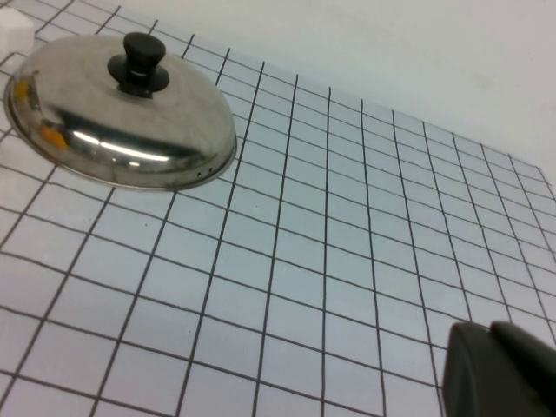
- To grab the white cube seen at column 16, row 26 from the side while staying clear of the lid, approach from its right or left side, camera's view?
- Left.
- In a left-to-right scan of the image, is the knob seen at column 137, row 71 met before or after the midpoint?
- Before.
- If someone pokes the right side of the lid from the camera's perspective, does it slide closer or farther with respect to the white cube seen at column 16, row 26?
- Closer.
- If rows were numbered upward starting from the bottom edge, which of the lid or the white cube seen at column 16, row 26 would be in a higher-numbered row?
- The white cube.
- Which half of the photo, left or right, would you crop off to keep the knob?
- Right.
